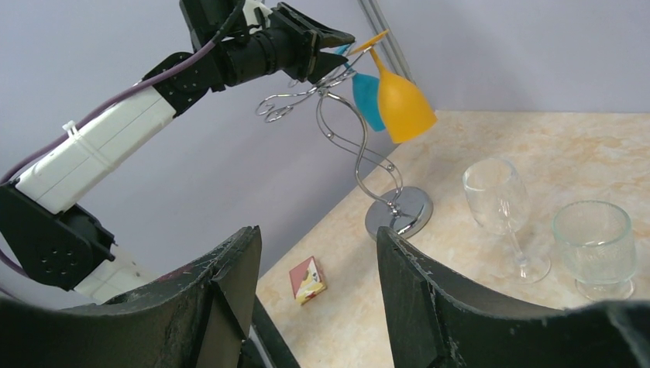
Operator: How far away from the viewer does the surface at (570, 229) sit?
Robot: 38.2 cm
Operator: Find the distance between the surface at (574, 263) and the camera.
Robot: 36.5 cm
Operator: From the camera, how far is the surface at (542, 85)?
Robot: 67.4 cm
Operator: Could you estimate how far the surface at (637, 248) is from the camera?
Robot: 41.5 cm
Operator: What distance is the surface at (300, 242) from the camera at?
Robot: 83.5 cm
